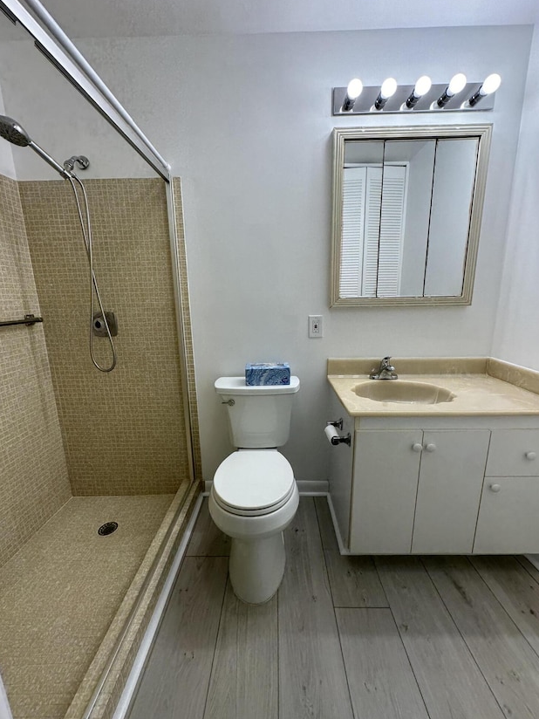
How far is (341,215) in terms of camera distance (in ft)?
4.76

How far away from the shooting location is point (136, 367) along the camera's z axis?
1.63m

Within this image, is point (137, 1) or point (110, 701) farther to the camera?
point (137, 1)

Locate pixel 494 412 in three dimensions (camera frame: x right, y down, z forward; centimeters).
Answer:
(87, 20, 112)

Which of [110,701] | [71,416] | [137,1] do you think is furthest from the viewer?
[71,416]

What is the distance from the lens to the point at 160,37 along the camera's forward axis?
4.37 ft

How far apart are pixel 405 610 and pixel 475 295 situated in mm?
1488

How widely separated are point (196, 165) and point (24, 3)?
33.3 inches

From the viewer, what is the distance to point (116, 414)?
1.67 metres

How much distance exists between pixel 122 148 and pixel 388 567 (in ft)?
7.69

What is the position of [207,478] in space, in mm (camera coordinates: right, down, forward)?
(-384, 735, 1791)

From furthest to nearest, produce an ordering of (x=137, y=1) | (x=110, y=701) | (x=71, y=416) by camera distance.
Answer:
(x=71, y=416) → (x=137, y=1) → (x=110, y=701)

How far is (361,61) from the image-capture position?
1.33 metres

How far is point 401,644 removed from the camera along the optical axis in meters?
1.02

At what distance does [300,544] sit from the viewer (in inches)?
56.0

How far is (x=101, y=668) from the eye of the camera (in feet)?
2.86

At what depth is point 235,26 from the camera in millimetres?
1294

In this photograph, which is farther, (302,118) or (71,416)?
(71,416)

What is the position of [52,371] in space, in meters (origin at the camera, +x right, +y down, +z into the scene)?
(-1.19, 0.07, 1.60)

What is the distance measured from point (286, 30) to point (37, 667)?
265 centimetres

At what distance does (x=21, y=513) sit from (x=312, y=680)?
145 centimetres

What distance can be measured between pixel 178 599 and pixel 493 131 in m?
2.52

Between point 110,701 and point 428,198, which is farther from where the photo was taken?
point 428,198
